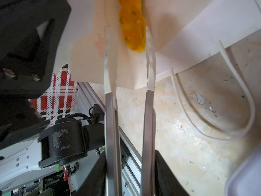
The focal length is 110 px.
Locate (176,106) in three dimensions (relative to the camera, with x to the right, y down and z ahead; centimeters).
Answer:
(7.3, 1.2, 17.6)

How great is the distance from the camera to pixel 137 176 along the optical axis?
0.796ft

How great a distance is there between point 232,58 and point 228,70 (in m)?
0.012

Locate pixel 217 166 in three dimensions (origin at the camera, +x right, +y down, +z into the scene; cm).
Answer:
(10.7, 8.0, 13.9)

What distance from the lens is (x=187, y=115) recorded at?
0.538 ft

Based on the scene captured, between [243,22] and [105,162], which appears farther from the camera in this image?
[243,22]

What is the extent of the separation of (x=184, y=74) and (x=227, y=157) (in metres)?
0.110

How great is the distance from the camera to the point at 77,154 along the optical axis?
22.5 cm

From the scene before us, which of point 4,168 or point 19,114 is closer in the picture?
point 19,114

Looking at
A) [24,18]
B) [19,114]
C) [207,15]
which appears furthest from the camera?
[207,15]

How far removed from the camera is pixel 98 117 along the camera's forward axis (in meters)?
0.340

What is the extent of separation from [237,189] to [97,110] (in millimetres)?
327

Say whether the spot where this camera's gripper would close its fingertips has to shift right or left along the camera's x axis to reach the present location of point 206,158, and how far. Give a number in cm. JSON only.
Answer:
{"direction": "right", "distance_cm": 10.3}

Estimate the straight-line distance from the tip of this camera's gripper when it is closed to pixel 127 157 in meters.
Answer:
0.183

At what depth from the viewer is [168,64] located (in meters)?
0.183

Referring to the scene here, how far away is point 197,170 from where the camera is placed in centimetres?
15.6

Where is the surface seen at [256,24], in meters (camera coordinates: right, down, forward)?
(0.128, -0.071, 0.112)

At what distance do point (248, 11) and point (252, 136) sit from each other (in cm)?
12.3

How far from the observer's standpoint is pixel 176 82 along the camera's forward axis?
17.5cm

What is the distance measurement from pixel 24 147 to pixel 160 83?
13.32 inches

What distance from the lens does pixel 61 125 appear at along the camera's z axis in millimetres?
228

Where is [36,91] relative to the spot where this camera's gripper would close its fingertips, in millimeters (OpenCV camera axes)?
(-85, -55, 5)

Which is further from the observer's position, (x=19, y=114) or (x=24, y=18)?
(x=19, y=114)

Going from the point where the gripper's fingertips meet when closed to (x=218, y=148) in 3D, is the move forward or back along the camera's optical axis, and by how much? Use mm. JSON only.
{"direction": "forward", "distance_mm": 43}

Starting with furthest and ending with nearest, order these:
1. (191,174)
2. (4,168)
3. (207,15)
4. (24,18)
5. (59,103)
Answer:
(59,103) > (4,168) > (191,174) > (207,15) > (24,18)

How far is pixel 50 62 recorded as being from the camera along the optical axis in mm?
99

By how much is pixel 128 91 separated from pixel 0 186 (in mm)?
369
